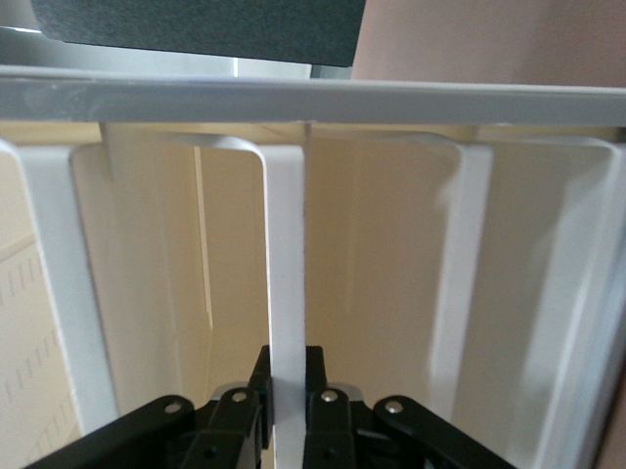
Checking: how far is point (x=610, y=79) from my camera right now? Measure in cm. 18.2cm
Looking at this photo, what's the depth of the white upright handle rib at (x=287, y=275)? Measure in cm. 12.0cm
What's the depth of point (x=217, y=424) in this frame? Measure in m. 0.100m
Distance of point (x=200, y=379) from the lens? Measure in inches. 12.0in
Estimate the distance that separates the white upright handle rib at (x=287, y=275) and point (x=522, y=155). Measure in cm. 14.5cm
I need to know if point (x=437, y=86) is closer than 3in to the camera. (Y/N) N
